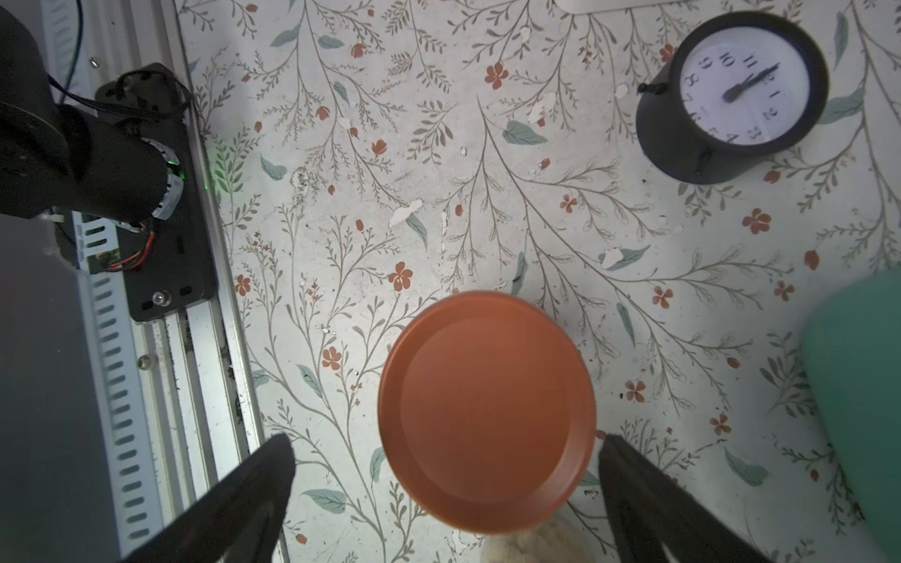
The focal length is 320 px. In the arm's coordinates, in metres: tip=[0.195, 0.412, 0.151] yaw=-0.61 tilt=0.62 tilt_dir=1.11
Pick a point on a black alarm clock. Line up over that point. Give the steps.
Black alarm clock: at (733, 100)
Spot straight below the gripper: (468, 381)
Error right in the picture ~ 0.168 m
Error up in the picture ~ 0.168 m
Picture right, in the arm's axes = (cos(yaw), sin(yaw)) = (cos(-0.61), sin(-0.61)) = (0.820, -0.573)
Picture up, in the arm's axes = (-sin(yaw), cos(yaw)) = (0.573, 0.820)
Move = error right * picture right + error up * picture up = 0.168 * (0.820, -0.573) + 0.168 * (0.573, 0.820) = (0.234, 0.041) m
New position = tip + move = (0.195, 0.412) + (0.234, 0.041) = (0.429, 0.453) m
Length of the move = sqrt(0.234**2 + 0.041**2) = 0.238 m
Lined up already (within 0.02 m)? 0.238 >= 0.02, so no
